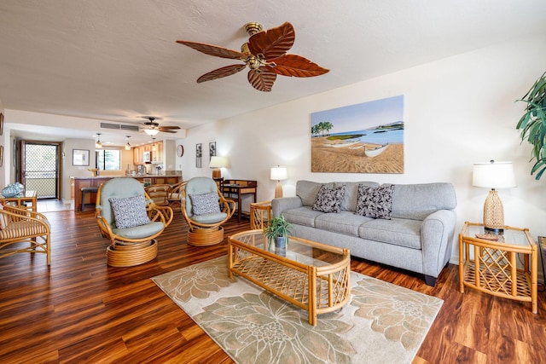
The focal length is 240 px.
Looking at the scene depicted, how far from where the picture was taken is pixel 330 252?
220cm

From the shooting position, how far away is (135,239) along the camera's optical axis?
9.39 feet

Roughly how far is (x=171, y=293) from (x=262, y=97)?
363cm

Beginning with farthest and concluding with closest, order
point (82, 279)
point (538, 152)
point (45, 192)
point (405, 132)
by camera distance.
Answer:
point (45, 192), point (405, 132), point (82, 279), point (538, 152)

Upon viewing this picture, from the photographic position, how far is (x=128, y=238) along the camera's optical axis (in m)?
2.84

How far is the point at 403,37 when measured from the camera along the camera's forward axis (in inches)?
99.0

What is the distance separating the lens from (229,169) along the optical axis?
256 inches

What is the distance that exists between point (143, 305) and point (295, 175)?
3339mm

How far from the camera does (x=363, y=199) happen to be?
3.36 m

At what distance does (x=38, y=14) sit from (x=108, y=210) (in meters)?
2.07

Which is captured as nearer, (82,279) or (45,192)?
(82,279)

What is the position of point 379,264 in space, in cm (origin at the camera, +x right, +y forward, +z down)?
(130, 299, 102)

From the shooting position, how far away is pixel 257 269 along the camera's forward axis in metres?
2.63

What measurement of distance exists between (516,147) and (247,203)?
185 inches

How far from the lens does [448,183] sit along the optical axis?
9.67 ft

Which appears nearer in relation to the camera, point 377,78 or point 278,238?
point 278,238

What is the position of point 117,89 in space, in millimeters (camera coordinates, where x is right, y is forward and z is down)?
(-2607, 4078, -1557)

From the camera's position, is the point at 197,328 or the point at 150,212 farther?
the point at 150,212

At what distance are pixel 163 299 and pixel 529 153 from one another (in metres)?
3.92

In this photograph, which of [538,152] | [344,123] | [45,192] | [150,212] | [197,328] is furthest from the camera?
[45,192]

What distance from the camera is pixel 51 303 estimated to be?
208 centimetres

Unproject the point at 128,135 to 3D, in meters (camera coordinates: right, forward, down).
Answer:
(-4.67, 7.87, -1.49)

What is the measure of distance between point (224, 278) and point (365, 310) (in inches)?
54.7
